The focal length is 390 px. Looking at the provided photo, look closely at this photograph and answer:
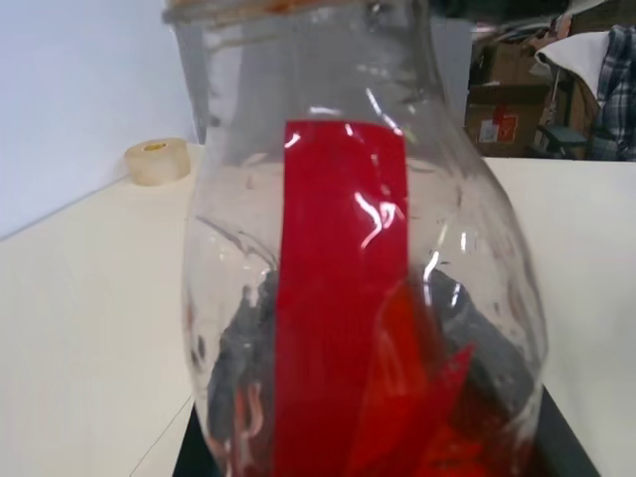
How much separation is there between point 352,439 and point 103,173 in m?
0.722

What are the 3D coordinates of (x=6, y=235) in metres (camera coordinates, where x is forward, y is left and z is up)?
(0.549, 0.443, 0.008)

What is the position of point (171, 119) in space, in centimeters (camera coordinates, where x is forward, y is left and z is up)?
(78.1, 29.4, 24.2)

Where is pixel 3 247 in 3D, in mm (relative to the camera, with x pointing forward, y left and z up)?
(546, 445, -11)

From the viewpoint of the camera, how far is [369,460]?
0.236ft

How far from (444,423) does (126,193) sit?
0.713 meters

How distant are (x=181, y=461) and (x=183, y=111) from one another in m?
0.834

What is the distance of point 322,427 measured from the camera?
0.245 ft

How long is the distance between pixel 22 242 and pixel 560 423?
67.4 centimetres

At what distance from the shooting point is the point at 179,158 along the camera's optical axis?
2.209ft

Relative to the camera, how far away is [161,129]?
76.3 centimetres

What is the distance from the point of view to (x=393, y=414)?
76 millimetres

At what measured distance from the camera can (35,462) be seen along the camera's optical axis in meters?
0.263

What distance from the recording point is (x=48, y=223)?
1.992ft

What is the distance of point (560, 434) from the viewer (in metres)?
0.075

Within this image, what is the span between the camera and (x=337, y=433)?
0.242 ft
